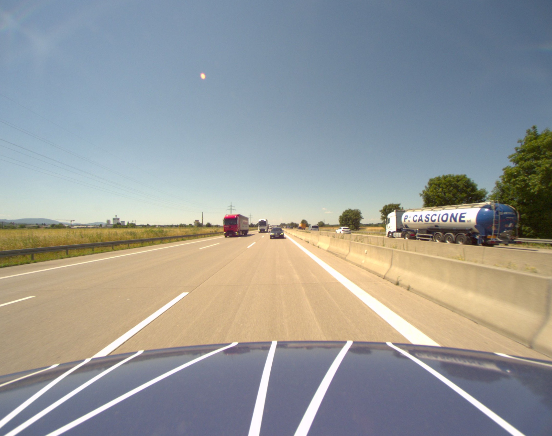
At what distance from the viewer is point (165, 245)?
22.7 meters

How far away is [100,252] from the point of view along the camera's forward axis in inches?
703

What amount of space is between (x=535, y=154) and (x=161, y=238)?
38.4 m

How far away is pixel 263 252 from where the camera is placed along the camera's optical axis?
14249 millimetres

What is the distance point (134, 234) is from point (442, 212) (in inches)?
1302

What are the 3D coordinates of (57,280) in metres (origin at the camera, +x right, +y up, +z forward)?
(-7.64, -2.20, 7.60)

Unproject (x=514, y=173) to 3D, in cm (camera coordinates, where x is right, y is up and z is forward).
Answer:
(2326, 428, 2212)

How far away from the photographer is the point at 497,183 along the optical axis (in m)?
25.8

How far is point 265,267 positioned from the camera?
8.93 metres

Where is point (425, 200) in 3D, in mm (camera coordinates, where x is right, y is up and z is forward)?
(23396, 2688, 35313)

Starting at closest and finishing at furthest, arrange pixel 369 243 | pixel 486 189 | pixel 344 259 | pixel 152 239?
pixel 344 259 < pixel 369 243 < pixel 152 239 < pixel 486 189

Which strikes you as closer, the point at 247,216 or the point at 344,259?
the point at 344,259

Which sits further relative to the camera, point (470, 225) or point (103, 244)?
point (470, 225)

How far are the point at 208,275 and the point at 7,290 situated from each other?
5.81 meters

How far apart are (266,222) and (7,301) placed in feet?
194

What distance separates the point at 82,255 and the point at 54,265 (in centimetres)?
363

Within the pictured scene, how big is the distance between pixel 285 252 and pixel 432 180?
107 ft

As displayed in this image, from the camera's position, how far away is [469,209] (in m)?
18.8

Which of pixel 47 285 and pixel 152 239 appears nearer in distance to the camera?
pixel 47 285

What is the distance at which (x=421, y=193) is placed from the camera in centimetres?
3589

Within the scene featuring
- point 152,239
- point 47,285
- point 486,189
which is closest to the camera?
point 47,285

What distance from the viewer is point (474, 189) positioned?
31.8 meters

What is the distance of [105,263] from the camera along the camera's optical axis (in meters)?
11.6
